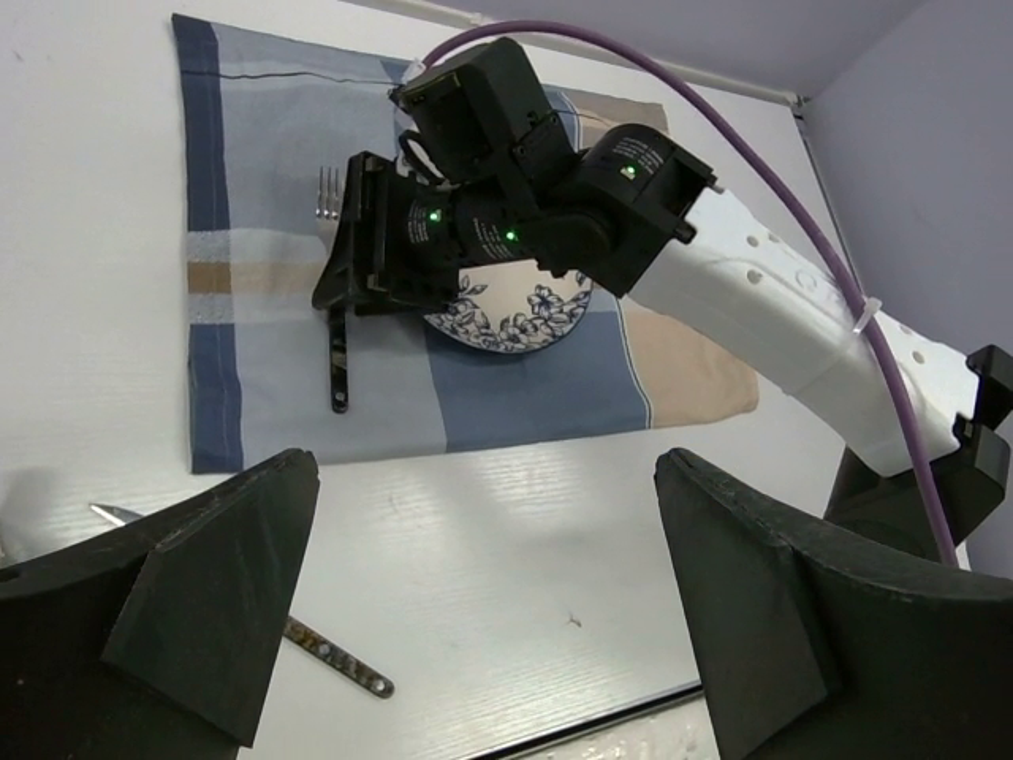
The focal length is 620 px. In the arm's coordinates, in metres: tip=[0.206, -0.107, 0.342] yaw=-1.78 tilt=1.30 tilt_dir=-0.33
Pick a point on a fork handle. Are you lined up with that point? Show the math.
Fork handle: pixel (337, 357)
Spot straight below the gripper: (314, 575)
Error right in the picture ≈ -0.001 m
Error up in the picture ≈ 0.165 m
Picture right, in the arm's axes = (cos(yaw), sin(yaw)) = (cos(-1.78), sin(-1.78)) = (-0.208, -0.978)
Picture up, in the arm's axes = (-sin(yaw), cos(yaw)) = (0.978, -0.208)
Move = error right * picture right + error up * picture up = -0.001 * (-0.208, -0.978) + 0.165 * (0.978, -0.208) = (0.162, -0.033) m
Target = tip + move = (0.206, -0.107) + (0.162, -0.033) = (0.368, -0.140) m
Distance to move = sqrt(0.162^2 + (-0.033)^2) = 0.165 m
Lined up (within 0.02 m)? 0.165 >= 0.02, so no
